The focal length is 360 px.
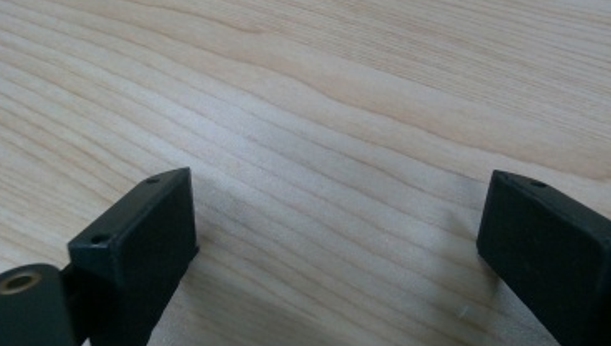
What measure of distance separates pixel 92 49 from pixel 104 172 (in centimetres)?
5.5

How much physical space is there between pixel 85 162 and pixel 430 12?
139 mm

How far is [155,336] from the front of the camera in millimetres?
92

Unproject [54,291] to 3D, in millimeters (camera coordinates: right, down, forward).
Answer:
(-39, 18, 55)

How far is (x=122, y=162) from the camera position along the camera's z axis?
11.4 centimetres

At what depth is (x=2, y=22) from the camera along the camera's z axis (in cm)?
14.1

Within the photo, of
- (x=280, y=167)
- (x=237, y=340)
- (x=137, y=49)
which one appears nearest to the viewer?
(x=237, y=340)

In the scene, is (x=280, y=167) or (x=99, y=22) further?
(x=99, y=22)

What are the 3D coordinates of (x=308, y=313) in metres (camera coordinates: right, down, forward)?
(0.001, 0.037, 0.095)

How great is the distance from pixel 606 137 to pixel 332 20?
10.4cm

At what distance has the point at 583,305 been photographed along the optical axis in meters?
0.064

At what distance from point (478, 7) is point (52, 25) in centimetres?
17.1

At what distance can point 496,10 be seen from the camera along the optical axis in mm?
147

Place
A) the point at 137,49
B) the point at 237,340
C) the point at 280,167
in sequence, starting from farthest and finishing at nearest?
the point at 137,49 → the point at 280,167 → the point at 237,340

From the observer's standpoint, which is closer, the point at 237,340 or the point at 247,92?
the point at 237,340

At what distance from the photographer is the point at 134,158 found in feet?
0.377

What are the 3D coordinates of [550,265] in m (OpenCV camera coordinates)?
(0.048, 0.018, 0.071)

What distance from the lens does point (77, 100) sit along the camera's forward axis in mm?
125

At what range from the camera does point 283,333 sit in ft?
0.304

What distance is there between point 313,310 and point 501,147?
80 millimetres

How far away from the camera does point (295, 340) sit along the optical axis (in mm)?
92

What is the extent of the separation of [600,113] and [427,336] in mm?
99

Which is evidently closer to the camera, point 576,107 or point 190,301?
point 190,301
